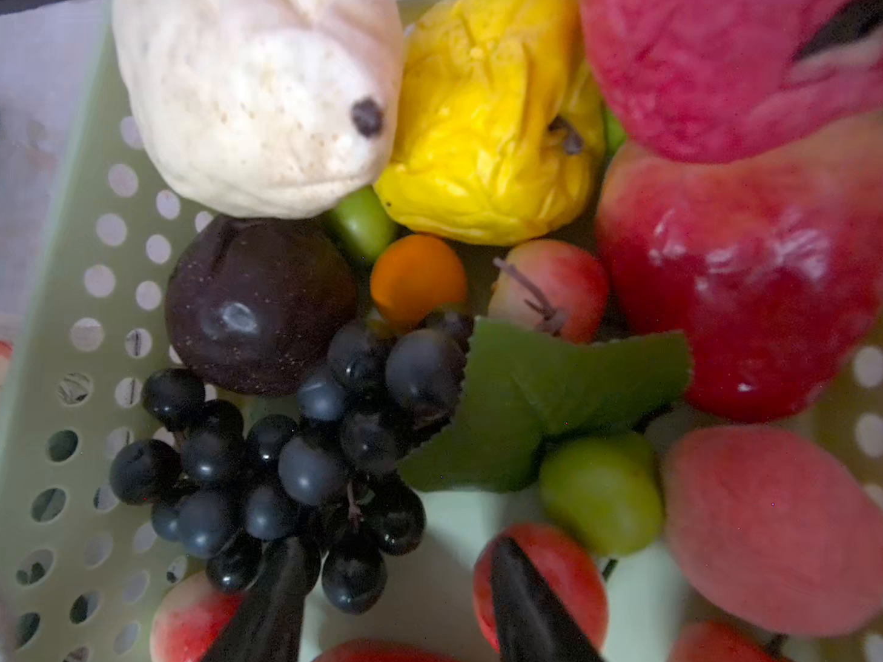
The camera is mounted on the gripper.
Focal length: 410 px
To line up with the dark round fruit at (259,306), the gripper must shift left.
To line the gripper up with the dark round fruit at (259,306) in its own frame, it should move 3.6 cm to the left and 4.3 cm up.
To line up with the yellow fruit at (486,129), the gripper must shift right.
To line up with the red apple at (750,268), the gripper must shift right.
